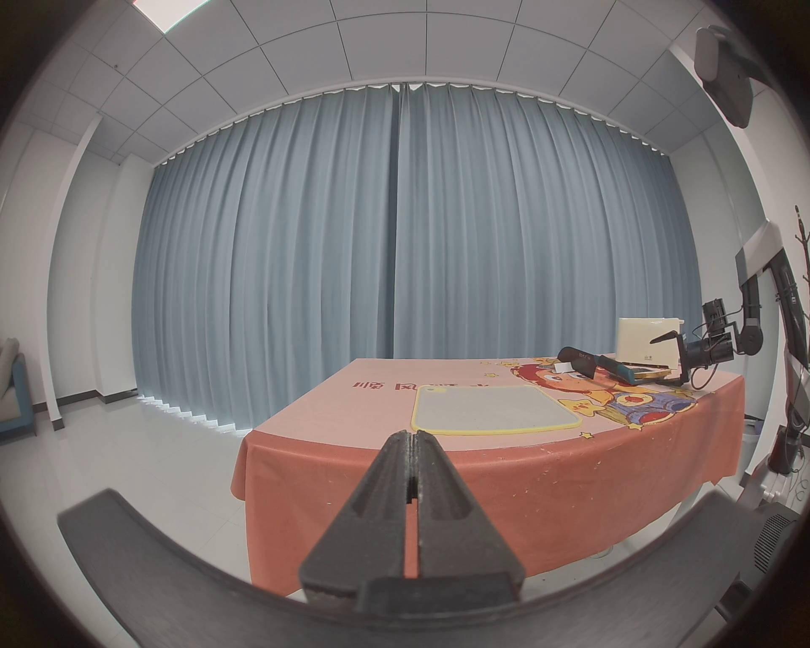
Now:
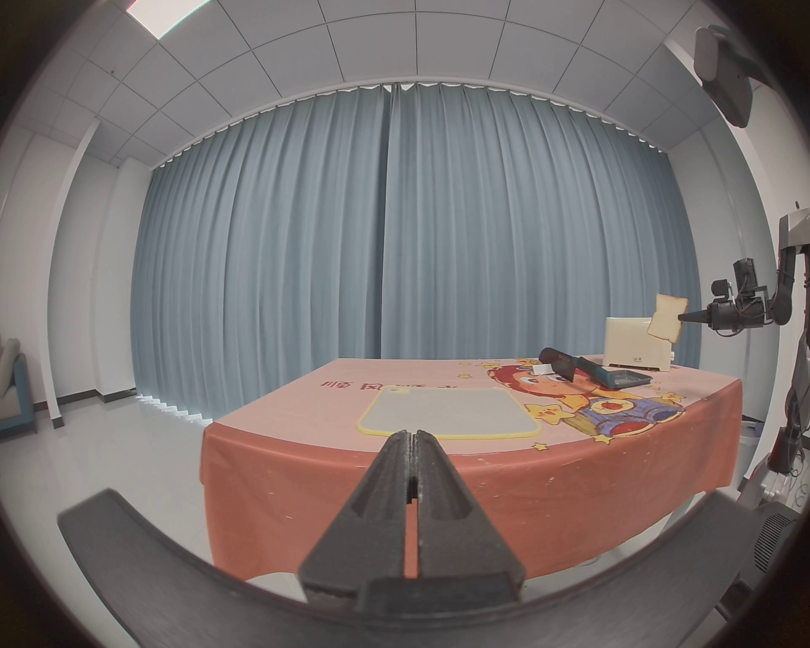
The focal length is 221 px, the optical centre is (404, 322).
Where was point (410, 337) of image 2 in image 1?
[422, 337]
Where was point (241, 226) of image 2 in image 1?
[248, 225]
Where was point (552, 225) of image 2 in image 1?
[559, 226]
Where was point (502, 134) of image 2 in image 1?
[510, 136]
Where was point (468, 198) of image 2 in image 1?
[479, 199]
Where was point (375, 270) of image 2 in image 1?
[387, 270]
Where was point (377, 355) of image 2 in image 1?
[390, 354]
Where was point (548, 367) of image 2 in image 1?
[568, 365]
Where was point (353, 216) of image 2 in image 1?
[364, 216]
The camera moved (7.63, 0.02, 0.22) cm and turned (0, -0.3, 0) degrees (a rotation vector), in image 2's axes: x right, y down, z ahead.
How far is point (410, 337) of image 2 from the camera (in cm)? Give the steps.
Match in image 1: (422, 337)
Lens distortion: small
Without the rotation = (422, 337) rotated by (0, 0.3, 0) degrees = (423, 337)
Shift in x = 423 - 410 = 13 px
Pixels from centre = 423 - 404 = 19 px
Depth = (focal length * move right - pixels from centre * move ahead) / shift = (221 * 7.63 - 19 * 0.22) / 13 = (1686.23 - 4.18) / 13 = 1682.05 / 13 = 129.4 cm
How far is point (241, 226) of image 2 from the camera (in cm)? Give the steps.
Match in image 1: (248, 225)
Lens distortion: too large to triangulate
Depth by eye ~ 132.7 cm
